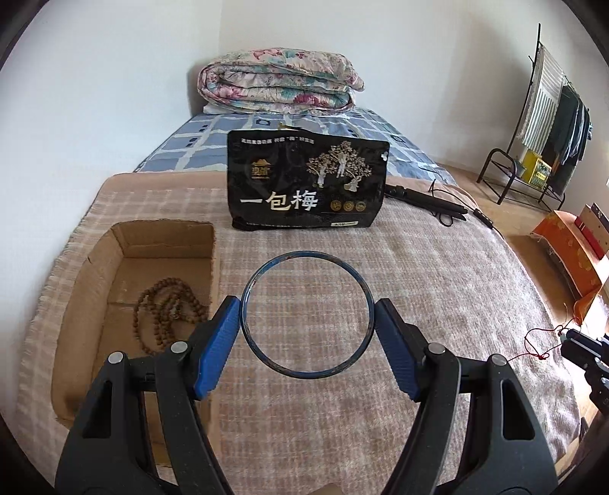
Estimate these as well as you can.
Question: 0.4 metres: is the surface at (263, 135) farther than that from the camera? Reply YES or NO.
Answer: NO

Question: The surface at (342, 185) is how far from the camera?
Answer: Depth: 0.340 metres.

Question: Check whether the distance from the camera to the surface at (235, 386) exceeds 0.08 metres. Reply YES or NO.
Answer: YES

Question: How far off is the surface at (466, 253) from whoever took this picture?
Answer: The surface at (466, 253) sits about 0.375 metres away.

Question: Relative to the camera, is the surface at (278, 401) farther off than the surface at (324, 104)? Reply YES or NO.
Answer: NO

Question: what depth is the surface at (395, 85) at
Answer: Close to 1.259 metres.

